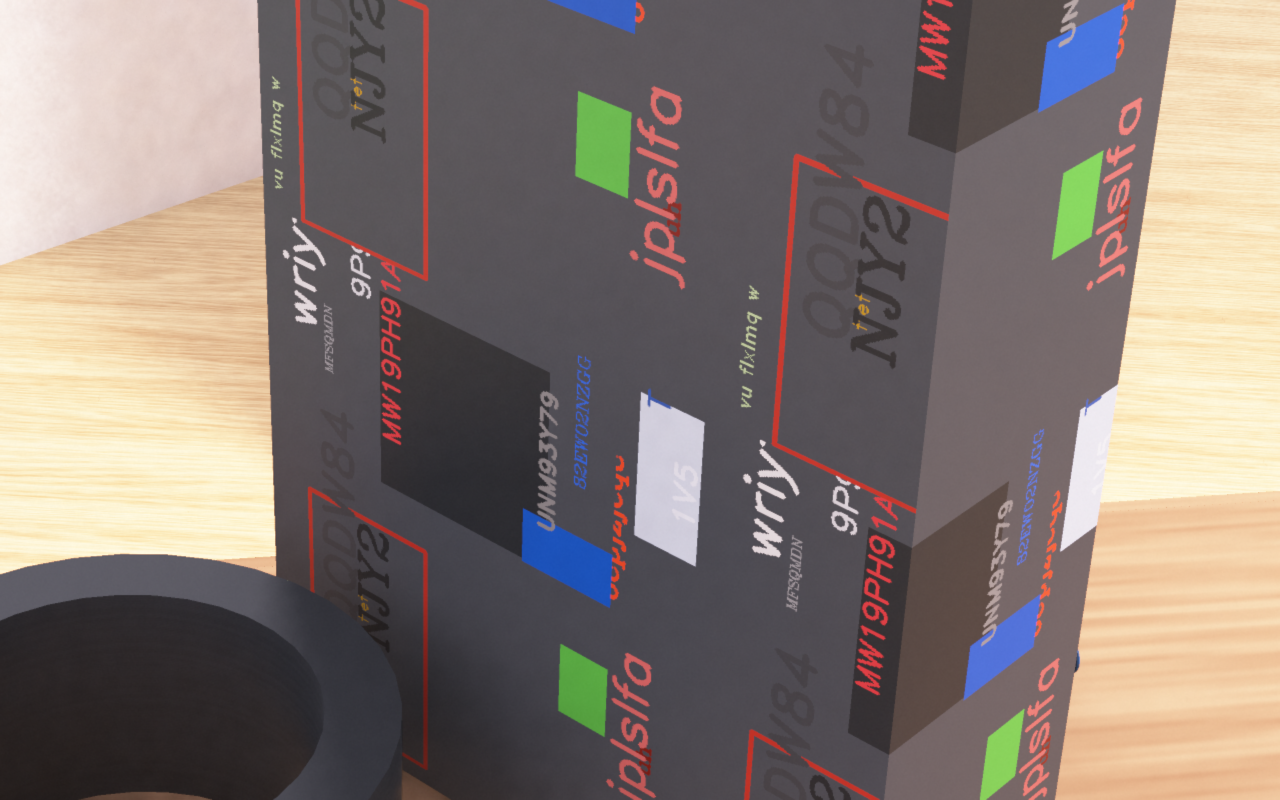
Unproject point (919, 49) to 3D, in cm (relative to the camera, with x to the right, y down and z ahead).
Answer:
(4.1, -5.1, 40.1)

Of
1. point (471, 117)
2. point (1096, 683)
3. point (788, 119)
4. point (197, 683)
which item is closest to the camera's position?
point (788, 119)

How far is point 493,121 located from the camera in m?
0.47

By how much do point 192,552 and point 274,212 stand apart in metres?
2.71

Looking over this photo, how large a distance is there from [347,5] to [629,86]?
0.07 metres

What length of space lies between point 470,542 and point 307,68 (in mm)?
93

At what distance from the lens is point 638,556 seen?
0.48m

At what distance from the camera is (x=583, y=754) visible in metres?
0.52

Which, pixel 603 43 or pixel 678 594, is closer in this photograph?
pixel 603 43

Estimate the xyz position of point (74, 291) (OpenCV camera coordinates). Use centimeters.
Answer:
(-75.7, -14.5, 369.2)

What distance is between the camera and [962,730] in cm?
48.0

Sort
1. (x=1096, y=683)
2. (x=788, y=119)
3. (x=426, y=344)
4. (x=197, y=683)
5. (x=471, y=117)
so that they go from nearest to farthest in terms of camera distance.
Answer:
(x=788, y=119)
(x=471, y=117)
(x=426, y=344)
(x=197, y=683)
(x=1096, y=683)

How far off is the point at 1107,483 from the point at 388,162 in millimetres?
2966

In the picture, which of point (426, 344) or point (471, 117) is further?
point (426, 344)

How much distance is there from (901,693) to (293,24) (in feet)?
0.53

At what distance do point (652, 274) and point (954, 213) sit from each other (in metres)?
0.06

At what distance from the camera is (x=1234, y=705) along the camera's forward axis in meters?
0.59

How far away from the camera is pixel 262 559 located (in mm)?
621

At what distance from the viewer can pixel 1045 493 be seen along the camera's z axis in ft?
1.54

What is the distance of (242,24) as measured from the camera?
3.87 meters

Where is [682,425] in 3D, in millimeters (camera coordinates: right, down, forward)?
(7, 4, 465)

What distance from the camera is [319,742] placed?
489mm

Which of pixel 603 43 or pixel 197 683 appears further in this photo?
pixel 197 683
